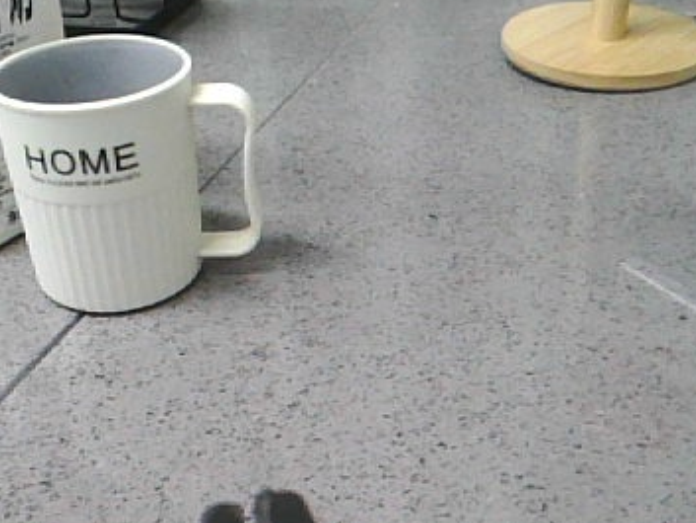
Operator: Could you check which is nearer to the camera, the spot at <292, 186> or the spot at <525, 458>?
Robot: The spot at <525, 458>.
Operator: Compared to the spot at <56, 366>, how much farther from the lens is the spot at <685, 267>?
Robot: 60 millimeters.
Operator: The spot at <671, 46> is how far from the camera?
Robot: 633 millimeters.
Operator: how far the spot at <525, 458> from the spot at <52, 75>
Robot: 246 millimeters.
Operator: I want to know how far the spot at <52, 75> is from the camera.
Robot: 406 millimeters.
